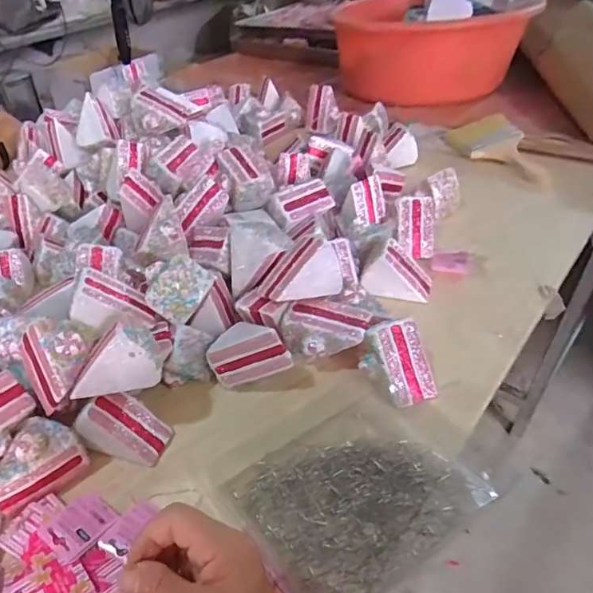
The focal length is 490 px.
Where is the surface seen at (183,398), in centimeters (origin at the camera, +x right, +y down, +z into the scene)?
(-12.9, 11.6, 53.1)

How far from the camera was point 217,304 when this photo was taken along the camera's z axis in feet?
1.803

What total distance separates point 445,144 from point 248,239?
563mm

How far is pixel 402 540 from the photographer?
40.4 cm

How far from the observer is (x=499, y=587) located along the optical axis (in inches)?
41.83

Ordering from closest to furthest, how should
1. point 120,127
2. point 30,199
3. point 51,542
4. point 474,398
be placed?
point 51,542
point 474,398
point 30,199
point 120,127

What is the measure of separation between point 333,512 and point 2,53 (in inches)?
109.41

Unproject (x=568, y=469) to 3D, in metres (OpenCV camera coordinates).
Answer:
(0.729, 0.478, 1.379)

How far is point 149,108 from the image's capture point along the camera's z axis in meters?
0.776

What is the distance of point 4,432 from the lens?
425mm

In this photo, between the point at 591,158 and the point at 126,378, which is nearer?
the point at 126,378

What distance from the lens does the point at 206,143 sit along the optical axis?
2.447 ft

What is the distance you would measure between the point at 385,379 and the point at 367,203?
0.302 metres

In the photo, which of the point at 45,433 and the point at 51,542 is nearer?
the point at 51,542

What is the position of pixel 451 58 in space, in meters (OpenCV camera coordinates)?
(0.292, -0.454, 1.085)

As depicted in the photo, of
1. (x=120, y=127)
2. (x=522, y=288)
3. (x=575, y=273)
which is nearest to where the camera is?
(x=522, y=288)

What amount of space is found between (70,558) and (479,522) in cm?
106.2

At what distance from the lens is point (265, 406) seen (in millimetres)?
521

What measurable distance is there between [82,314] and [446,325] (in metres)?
0.426

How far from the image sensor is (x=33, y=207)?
0.758 metres

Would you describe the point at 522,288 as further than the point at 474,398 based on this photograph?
Yes

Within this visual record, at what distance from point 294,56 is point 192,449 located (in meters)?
1.255

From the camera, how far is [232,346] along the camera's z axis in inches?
20.22
